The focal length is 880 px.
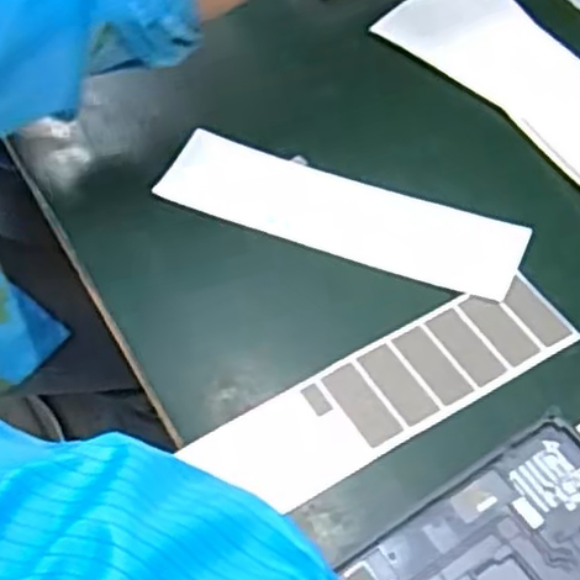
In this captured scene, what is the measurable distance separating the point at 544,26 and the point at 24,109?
0.349 metres

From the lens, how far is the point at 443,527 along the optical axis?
0.390 meters

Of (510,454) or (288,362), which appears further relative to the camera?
(288,362)

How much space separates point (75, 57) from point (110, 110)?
0.355 ft

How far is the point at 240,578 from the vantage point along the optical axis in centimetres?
26.9

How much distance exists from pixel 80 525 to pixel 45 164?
0.354 metres

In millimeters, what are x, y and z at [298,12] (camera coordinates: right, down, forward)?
(7, -198, 644)

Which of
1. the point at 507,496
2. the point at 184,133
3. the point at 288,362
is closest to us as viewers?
the point at 507,496

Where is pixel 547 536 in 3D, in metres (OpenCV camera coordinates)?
(0.116, 0.111, 0.385)

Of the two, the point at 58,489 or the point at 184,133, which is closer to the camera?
the point at 58,489

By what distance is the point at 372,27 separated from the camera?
61.6 centimetres

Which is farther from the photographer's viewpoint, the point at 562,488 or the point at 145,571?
the point at 562,488

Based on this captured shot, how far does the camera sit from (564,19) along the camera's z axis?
619mm

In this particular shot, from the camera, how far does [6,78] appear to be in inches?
18.36

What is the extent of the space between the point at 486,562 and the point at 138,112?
0.357 metres

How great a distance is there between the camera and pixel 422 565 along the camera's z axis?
0.382 metres

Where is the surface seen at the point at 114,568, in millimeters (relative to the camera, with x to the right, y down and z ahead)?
(-49, 79, 254)

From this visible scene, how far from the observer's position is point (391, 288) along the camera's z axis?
1.585 feet

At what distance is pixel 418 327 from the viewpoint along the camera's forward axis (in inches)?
18.33

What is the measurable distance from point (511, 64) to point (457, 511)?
31.8cm

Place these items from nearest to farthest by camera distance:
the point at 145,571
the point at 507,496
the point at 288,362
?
the point at 145,571 < the point at 507,496 < the point at 288,362

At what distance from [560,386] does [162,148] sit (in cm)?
28.4

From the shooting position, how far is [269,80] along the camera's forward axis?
0.588 metres
